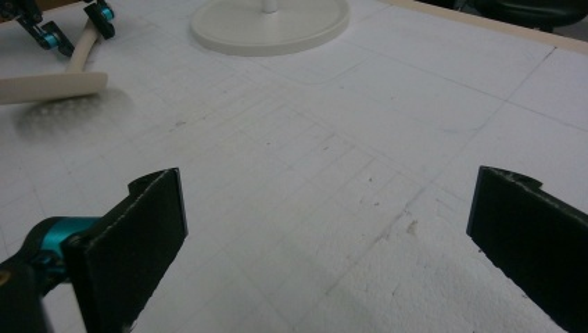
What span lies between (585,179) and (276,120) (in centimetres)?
21.5

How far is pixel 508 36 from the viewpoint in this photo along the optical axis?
331 mm

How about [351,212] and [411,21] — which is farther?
[411,21]

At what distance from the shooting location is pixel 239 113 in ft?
0.863

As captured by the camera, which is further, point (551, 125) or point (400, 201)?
point (551, 125)

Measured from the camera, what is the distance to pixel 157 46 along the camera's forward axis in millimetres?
366

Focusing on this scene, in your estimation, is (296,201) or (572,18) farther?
(572,18)

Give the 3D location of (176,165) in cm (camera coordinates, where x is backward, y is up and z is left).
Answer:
(-22.2, 0.0, 8.6)

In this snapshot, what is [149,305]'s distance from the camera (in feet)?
0.499

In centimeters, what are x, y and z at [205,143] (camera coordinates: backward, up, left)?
(-23.8, 1.8, 6.9)

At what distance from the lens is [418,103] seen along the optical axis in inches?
10.12

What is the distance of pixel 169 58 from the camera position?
341mm

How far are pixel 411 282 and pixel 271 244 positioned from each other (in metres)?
0.077

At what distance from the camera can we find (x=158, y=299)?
0.155 meters

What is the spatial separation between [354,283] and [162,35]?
1.262 feet

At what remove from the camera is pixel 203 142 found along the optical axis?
0.239m

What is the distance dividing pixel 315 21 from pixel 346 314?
13.01 inches
